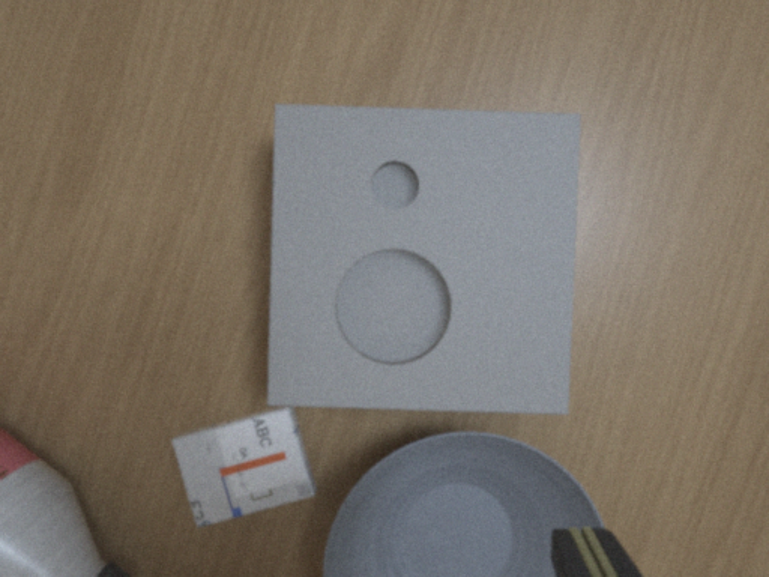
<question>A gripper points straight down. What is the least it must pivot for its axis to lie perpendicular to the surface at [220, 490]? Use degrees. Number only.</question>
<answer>0</answer>
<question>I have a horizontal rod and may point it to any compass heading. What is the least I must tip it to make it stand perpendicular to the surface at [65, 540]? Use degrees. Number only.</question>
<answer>16</answer>
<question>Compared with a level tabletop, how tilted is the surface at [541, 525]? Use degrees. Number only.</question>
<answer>39</answer>
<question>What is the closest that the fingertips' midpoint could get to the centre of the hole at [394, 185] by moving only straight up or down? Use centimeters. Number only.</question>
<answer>8.2</answer>
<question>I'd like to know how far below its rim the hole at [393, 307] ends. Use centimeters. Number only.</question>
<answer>0.6</answer>
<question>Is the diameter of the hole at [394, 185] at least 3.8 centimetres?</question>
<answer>No.</answer>
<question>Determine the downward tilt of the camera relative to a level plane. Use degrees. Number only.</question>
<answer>88</answer>
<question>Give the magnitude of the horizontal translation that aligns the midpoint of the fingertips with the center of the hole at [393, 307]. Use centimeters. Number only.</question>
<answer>4.4</answer>
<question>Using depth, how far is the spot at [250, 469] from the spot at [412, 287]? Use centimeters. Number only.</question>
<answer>11.0</answer>
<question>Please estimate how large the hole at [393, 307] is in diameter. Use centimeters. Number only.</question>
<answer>4.3</answer>
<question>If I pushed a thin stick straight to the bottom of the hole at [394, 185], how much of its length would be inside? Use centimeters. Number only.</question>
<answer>0.6</answer>
